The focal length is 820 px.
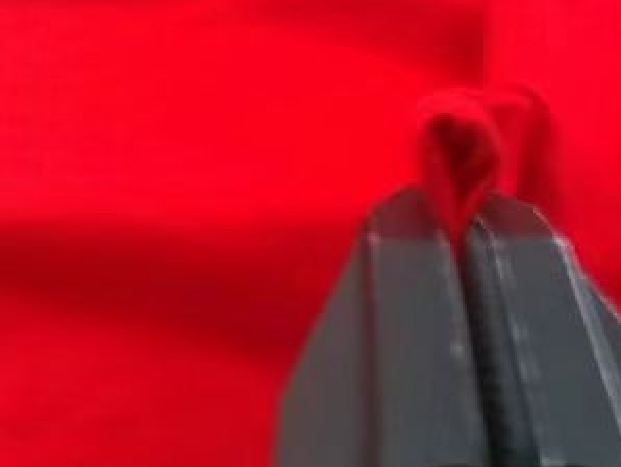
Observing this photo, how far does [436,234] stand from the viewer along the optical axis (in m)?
0.08

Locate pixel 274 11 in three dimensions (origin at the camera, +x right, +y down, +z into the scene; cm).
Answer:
(-0.7, -4.0, 14.6)

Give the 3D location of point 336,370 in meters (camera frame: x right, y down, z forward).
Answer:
(0.002, 0.011, 0.067)

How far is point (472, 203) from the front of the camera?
0.265 ft

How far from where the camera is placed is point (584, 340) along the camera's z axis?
2.56 inches

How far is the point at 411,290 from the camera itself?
6.9 cm

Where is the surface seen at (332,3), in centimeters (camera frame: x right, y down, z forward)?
(0.4, -4.2, 14.6)

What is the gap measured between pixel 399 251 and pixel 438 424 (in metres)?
0.02

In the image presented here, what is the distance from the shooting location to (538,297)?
6.8 cm

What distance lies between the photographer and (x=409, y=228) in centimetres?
7.8

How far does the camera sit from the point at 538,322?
66mm

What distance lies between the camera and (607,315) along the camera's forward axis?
7.0cm

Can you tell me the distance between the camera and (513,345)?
64 mm
